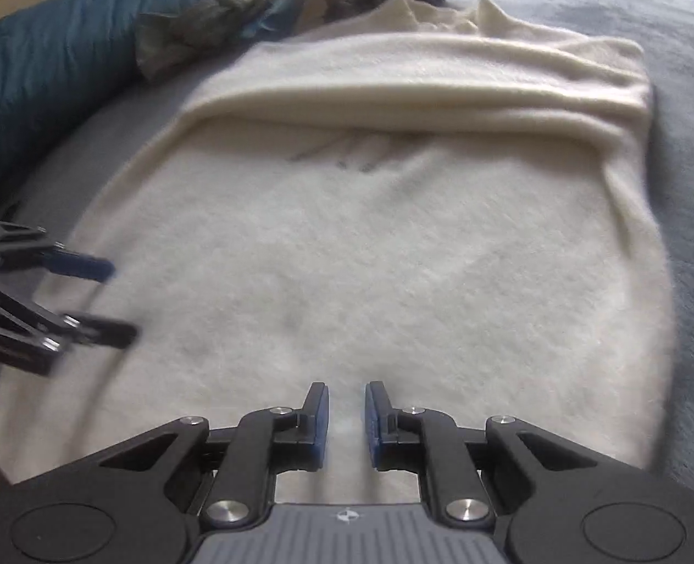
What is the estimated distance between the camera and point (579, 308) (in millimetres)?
161

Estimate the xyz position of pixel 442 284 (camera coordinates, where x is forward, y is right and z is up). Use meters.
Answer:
(0.191, 0.045, -0.001)

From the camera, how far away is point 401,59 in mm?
315

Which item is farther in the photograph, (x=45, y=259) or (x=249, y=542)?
(x=45, y=259)

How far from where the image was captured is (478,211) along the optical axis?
21.2cm

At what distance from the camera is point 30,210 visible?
45.9cm

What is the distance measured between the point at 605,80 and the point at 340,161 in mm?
215

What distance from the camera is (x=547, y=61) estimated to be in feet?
0.873

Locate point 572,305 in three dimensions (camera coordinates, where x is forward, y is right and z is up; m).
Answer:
(0.163, 0.100, -0.010)

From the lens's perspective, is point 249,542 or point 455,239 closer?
point 249,542

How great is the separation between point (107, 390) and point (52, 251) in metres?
0.113

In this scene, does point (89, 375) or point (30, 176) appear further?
point (30, 176)

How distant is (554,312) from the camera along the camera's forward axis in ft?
0.539

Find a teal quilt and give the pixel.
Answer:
[22, 72]

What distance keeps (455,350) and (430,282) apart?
0.039 m

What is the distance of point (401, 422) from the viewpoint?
0.099m

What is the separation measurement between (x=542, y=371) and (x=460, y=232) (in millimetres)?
85

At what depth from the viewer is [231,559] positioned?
4.5 centimetres
